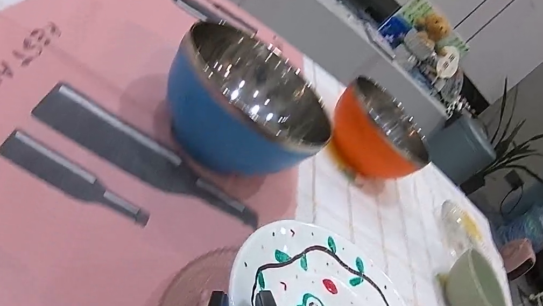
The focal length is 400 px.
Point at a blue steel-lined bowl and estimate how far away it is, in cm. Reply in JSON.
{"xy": [222, 124], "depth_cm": 23.4}
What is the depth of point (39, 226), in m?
0.190
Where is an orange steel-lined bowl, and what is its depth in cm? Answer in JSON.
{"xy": [374, 136], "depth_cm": 38.4}
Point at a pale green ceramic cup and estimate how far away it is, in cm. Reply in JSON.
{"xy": [473, 292], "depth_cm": 37.7}
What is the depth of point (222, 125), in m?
0.235
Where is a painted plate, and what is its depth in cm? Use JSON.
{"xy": [315, 272], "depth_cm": 20.4}
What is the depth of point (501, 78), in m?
1.665
